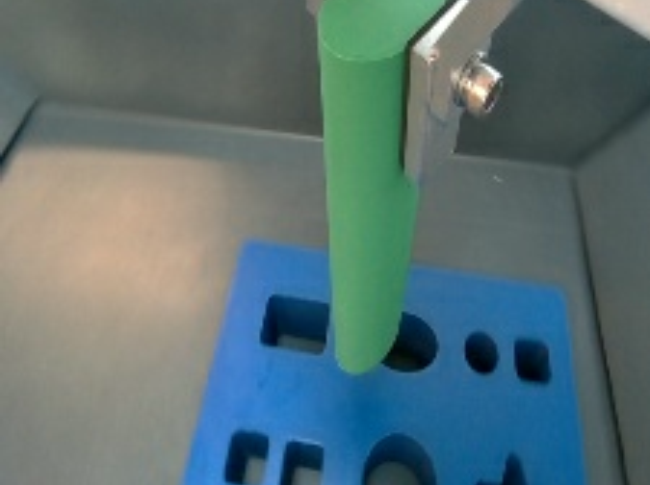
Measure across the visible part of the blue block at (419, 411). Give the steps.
Actual span ≈ 22.7 cm
Endpoints: (203, 411), (576, 411)
Span in the image = 576 - 203 = 373 px
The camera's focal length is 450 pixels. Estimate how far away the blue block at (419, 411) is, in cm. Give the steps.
Distance = focal length * actual span / span in the image = 450 * 22.7 / 373 = 27.4 cm
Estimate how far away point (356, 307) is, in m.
0.18
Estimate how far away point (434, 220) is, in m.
0.40
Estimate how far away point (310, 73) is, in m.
0.41
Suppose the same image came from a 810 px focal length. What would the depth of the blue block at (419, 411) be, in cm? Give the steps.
Distance = focal length * actual span / span in the image = 810 * 22.7 / 373 = 49.3 cm
